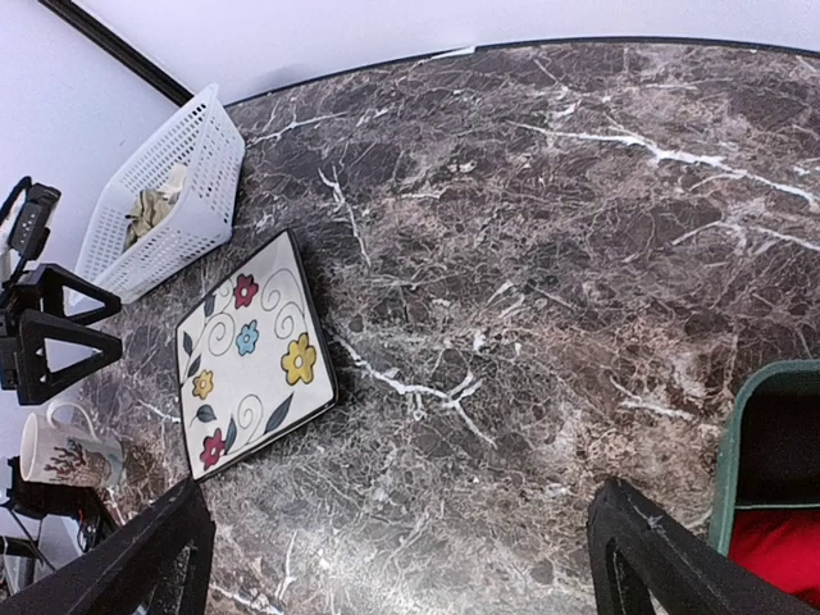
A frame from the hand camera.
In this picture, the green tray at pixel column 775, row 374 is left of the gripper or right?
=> right
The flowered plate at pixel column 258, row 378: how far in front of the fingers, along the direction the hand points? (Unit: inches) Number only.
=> 10.8
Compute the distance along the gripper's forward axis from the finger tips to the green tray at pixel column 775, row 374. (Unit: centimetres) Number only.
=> 5.5
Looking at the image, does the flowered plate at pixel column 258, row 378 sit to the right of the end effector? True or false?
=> false
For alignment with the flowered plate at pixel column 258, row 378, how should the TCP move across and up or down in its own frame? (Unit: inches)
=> 5.4 to the left, 5.9 down
